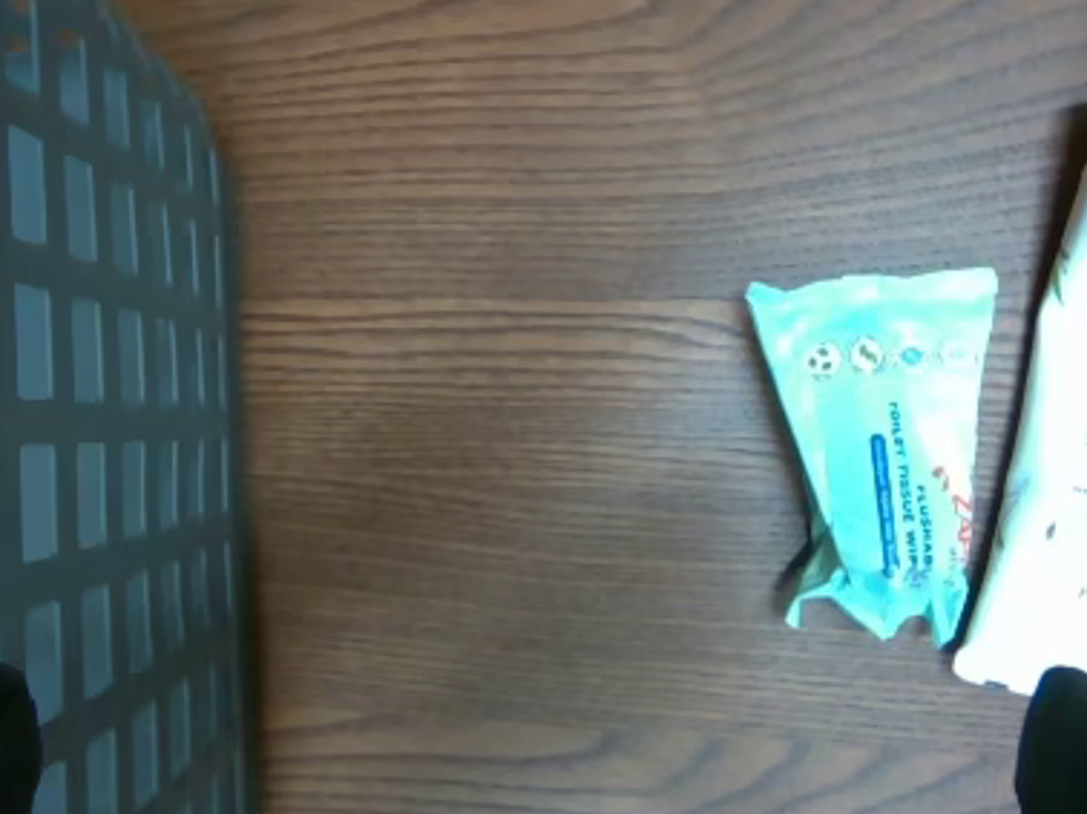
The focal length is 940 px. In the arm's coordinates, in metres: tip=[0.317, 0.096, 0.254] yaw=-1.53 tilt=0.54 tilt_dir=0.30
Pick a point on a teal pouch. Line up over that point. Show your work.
Teal pouch: pixel (869, 340)
Going straight down, the gripper lands at: (611, 520)
Offset right in the picture ≈ 0.089 m
Offset up in the picture ≈ 0.065 m
Picture right, in the arm's axes = (cos(yaw), sin(yaw)) = (cos(-1.53), sin(-1.53)) = (0.041, -0.999)
Picture up, in the arm's axes = (-sin(yaw), cos(yaw)) = (0.999, 0.041)
Move = offset right × picture right + offset up × picture up = 0.089 × (0.041, -0.999) + 0.065 × (0.999, 0.041) = (0.069, -0.086) m
Target = tip + move = (0.317, 0.096) + (0.069, -0.086) = (0.386, 0.010) m
Length of the move = √(0.069² + (-0.086)²) = 0.110 m
Lined up to begin with (within 0.02 m)? 0.110 ≥ 0.02, so no
